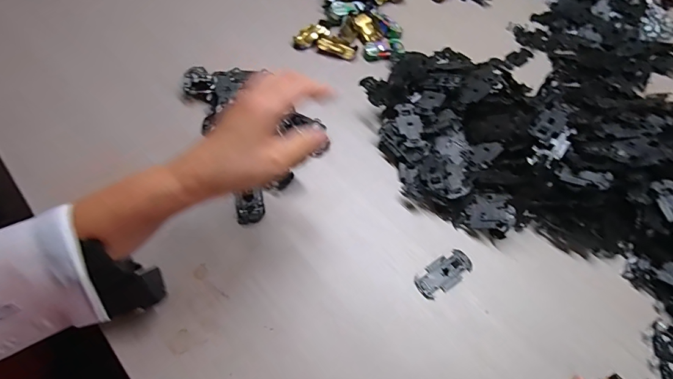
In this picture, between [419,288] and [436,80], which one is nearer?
[419,288]

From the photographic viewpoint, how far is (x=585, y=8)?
0.66m

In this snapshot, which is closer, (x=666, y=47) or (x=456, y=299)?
(x=456, y=299)

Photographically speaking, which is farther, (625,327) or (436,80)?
(436,80)

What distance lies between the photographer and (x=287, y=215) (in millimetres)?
428

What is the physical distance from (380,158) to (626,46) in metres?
0.47

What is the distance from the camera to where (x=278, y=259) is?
400 mm

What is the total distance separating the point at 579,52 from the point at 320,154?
0.48 meters

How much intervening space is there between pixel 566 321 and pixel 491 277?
0.281ft

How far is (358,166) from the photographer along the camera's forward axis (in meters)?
0.47

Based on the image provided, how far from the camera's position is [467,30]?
0.65 meters

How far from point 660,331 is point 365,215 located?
1.039ft

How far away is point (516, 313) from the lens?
1.271 ft

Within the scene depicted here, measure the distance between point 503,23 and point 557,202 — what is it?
39.1cm

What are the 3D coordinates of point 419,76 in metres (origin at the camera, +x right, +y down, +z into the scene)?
(0.115, -0.156, 0.521)

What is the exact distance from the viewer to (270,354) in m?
0.35

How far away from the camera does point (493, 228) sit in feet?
1.36

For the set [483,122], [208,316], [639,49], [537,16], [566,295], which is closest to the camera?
[208,316]

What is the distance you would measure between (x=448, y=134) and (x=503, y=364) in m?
0.27

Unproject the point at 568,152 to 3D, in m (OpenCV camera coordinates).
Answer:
(0.267, -0.042, 0.433)

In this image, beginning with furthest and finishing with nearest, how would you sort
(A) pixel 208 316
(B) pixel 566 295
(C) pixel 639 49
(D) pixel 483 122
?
(C) pixel 639 49 → (D) pixel 483 122 → (B) pixel 566 295 → (A) pixel 208 316

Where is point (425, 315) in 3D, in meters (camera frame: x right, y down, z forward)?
(0.088, 0.125, 0.373)

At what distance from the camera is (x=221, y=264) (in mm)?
390
